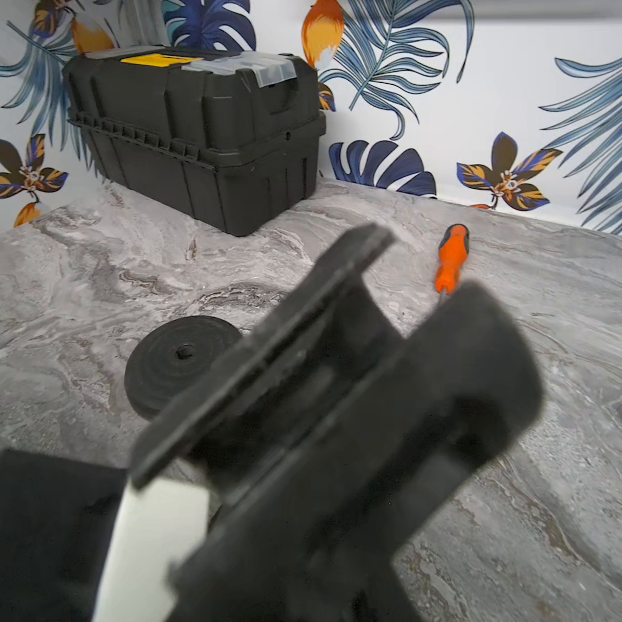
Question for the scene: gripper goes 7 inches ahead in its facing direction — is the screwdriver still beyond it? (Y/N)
Y
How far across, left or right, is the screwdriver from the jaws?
Right by 7.1 inches
